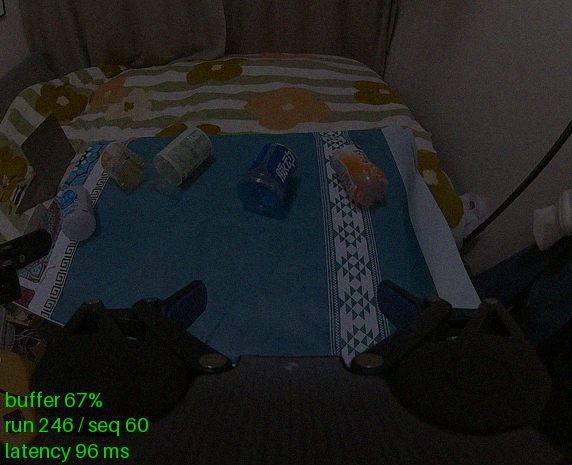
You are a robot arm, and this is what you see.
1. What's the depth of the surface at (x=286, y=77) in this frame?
978 millimetres
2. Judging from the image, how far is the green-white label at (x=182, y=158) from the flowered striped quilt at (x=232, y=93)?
677 millimetres
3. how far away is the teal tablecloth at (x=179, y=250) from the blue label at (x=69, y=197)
218 millimetres
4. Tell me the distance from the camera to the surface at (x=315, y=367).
55 millimetres
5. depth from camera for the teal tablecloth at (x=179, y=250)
339 millimetres
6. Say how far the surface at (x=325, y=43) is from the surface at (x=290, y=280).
1389 millimetres
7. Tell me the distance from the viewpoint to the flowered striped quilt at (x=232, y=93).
917 millimetres
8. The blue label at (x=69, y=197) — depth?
316 millimetres
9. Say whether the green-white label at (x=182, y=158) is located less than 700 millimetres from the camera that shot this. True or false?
true
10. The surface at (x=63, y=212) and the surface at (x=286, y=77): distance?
956 millimetres
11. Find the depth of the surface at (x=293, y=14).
1075 millimetres
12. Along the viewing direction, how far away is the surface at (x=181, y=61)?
1146 millimetres
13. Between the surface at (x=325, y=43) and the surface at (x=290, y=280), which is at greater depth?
the surface at (x=325, y=43)
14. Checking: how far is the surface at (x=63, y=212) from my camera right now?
298 millimetres
